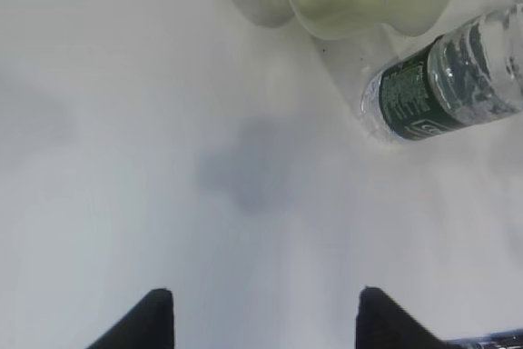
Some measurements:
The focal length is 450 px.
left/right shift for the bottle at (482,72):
Right by 12 cm
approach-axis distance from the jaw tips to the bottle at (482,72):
15 cm
